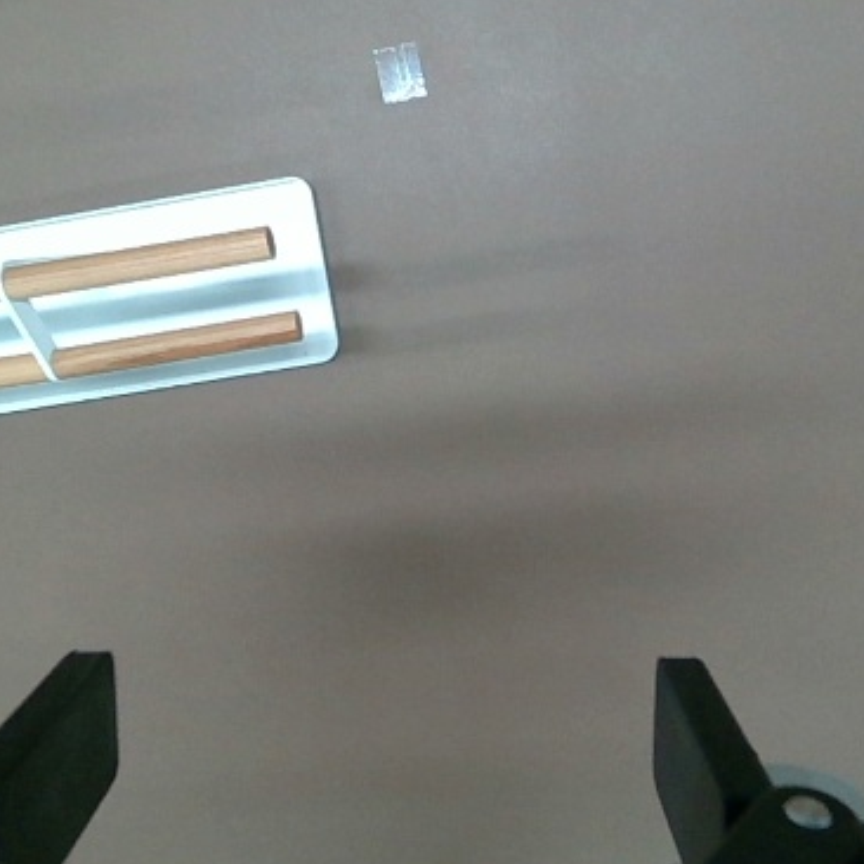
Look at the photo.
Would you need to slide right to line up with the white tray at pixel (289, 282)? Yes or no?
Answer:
No
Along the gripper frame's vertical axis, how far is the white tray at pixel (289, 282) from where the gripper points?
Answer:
Up: 2.3 inches
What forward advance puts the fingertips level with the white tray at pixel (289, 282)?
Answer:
About 14.3 inches
